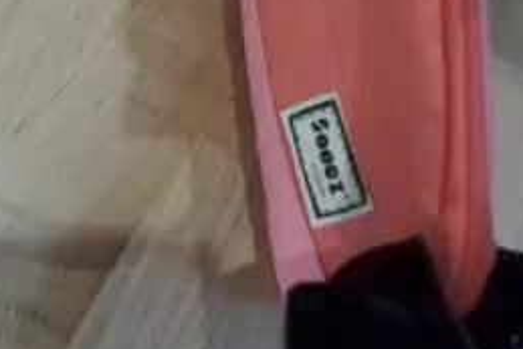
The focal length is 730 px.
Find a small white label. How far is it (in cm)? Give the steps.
Position in the image: (338, 200)
Edges: (305, 101), (342, 218)
Size in pixels = √((342 - 305)² + (218 - 101)²) = 123 px
True size ≈ 3.4 cm
Distance = focal length × true size / size in pixels = 730 × 3.4 / 123 = 20.2 cm
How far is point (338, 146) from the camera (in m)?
0.197
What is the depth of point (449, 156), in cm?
17.4
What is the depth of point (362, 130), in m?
0.192
